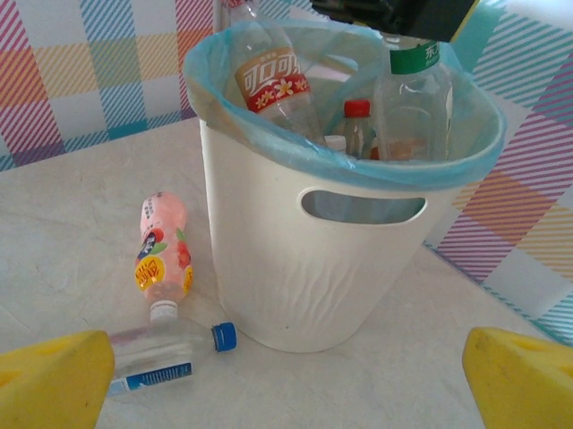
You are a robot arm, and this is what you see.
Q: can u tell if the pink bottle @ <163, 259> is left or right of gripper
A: left
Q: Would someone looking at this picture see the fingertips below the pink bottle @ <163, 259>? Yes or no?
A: yes
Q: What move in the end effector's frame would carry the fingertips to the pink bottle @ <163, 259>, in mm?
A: 145 millimetres left, 160 millimetres down and 285 millimetres forward
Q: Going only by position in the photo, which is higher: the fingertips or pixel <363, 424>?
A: the fingertips
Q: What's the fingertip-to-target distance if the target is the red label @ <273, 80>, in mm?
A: roughly 266 millimetres
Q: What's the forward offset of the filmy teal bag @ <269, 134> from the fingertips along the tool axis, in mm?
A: roughly 148 millimetres
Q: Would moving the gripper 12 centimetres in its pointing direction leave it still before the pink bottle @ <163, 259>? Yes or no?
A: yes
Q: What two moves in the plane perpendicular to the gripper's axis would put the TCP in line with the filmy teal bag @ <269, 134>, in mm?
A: 10 millimetres left and 22 millimetres up
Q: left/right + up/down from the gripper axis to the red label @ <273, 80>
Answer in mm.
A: 11 millimetres left and 43 millimetres up
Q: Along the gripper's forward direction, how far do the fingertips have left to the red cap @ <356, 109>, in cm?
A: roughly 36.0 centimetres
